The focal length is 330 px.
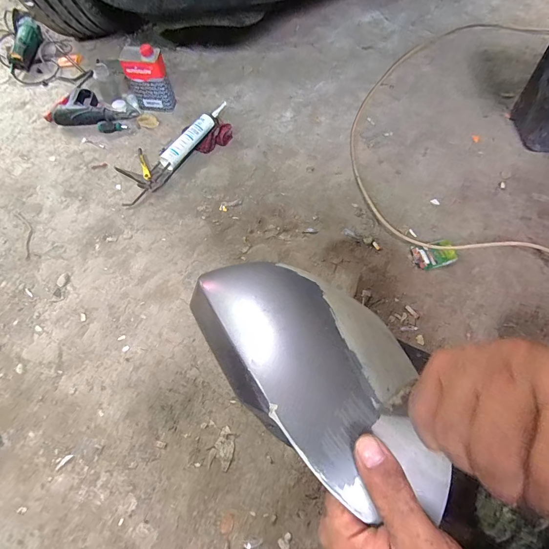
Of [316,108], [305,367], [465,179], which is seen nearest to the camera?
[305,367]

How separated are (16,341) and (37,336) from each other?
0.167ft

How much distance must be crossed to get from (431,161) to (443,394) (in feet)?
3.198

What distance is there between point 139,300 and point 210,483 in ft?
1.408

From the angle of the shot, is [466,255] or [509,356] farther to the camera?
[466,255]

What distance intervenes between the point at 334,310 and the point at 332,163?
0.803 m

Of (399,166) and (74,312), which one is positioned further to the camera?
(399,166)

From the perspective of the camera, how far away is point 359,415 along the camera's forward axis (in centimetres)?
21.6

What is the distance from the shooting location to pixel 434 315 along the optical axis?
2.577 ft

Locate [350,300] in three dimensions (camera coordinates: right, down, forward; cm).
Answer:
(7.4, 2.5, 32.3)

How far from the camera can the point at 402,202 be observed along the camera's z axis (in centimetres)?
92.1

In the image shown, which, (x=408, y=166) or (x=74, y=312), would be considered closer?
(x=74, y=312)

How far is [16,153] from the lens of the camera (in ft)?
3.306

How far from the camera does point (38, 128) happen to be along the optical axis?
1.051m

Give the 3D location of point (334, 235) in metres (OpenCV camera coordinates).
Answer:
(0.161, -0.103, 0.886)

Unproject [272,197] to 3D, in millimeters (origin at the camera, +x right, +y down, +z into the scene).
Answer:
(-5, -224, 961)

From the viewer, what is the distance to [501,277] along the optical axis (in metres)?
0.807

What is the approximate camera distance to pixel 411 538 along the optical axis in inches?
6.91

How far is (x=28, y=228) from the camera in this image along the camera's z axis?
90.7 centimetres

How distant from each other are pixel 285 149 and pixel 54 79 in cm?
86.5

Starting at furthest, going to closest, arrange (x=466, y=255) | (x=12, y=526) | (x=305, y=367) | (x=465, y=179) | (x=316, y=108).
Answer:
(x=316, y=108) → (x=465, y=179) → (x=466, y=255) → (x=12, y=526) → (x=305, y=367)

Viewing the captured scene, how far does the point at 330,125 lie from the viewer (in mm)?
1079

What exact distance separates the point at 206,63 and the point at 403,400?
1327 mm
